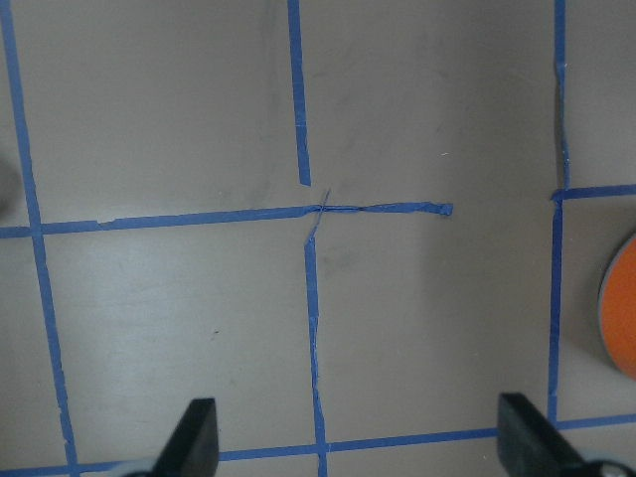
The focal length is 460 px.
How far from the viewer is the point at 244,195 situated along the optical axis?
420 mm

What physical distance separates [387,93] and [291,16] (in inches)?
4.18

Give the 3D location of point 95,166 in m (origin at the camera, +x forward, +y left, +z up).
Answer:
(0.407, 0.203, 0.061)

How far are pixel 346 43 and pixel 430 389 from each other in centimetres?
34.0

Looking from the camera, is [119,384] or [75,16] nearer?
[75,16]

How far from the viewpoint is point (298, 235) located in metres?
0.429

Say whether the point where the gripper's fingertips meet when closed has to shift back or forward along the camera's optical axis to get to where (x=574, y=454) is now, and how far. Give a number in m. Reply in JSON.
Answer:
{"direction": "back", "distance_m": 0.047}

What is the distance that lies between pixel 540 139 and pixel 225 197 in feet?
0.973

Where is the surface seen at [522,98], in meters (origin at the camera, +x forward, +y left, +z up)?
(0.420, -0.181, 0.125)

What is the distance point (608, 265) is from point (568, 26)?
23.0 cm

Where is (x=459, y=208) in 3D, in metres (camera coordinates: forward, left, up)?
(0.433, -0.128, 0.026)

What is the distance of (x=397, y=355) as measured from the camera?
454 millimetres

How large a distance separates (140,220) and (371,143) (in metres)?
0.221

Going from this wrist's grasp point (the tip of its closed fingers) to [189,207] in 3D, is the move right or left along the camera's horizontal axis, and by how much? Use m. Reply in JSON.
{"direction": "left", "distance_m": 0.134}

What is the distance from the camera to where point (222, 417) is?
455mm

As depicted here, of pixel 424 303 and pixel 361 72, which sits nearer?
pixel 361 72

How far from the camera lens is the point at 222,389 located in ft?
1.475

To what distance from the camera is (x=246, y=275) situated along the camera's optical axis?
1.418 ft

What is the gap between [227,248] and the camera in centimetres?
42.7

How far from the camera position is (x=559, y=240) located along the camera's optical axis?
1.457 feet

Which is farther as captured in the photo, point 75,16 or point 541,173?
point 541,173

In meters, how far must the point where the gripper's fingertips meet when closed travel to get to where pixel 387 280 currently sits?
0.286

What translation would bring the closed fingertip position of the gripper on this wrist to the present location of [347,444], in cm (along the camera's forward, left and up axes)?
(30.7, -1.3, -15.3)

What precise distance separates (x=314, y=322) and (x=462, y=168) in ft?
0.663

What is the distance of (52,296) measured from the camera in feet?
1.390
